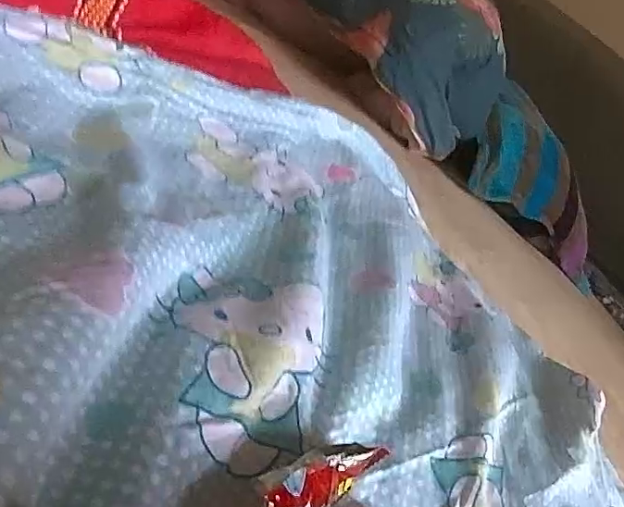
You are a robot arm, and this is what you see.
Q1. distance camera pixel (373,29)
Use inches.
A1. 37 in.

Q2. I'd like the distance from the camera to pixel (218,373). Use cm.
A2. It's 20 cm away.

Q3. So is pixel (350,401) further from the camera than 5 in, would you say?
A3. Yes

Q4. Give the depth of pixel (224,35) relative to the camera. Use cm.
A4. 55 cm.

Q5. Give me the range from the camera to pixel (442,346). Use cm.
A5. Its depth is about 36 cm.

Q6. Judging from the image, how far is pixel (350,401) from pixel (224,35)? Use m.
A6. Just about 0.43 m.

